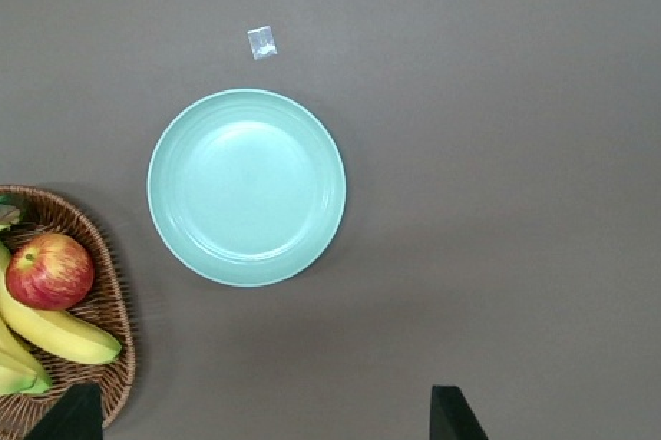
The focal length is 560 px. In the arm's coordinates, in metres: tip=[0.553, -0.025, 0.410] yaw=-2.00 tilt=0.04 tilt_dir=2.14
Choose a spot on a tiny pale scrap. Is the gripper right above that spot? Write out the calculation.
Tiny pale scrap: at (261, 43)
Going straight down, the gripper lands at: (302, 197)
Offset right in the image ≈ -0.038 m
Offset up in the image ≈ 0.157 m
Image right, in the arm's axes = (cos(yaw), sin(yaw)) = (cos(-2.00), sin(-2.00)) = (-0.416, -0.909)
Image up, in the arm's axes = (-sin(yaw), cos(yaw)) = (0.909, -0.416)
Move = offset right × image right + offset up × image up = -0.038 × (-0.416, -0.909) + 0.157 × (0.909, -0.416) = (0.159, -0.031) m
Goal = tip + move = (0.553, -0.025) + (0.159, -0.031) = (0.712, -0.056) m
Distance to move = √(0.159² + (-0.031)²) = 0.162 m
Lined up (within 0.02 m)? 0.162 ≥ 0.02, so no
